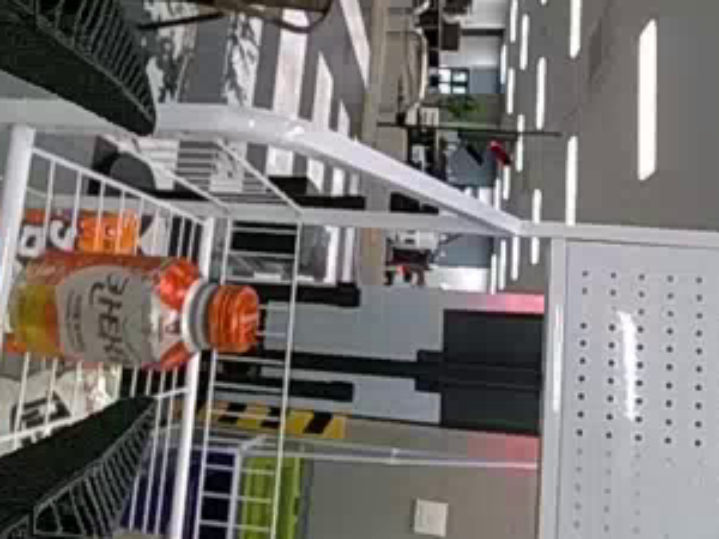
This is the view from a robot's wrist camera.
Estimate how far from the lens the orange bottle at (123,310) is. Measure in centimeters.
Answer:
27.3 centimeters or so.
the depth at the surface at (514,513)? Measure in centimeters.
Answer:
Its depth is about 196.8 centimeters.
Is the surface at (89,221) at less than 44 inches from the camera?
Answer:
Yes
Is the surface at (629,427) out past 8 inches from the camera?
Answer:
Yes
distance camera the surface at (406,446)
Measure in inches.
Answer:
I'd say 81.9 inches.
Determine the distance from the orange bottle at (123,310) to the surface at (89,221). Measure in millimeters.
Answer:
approx 298 millimeters
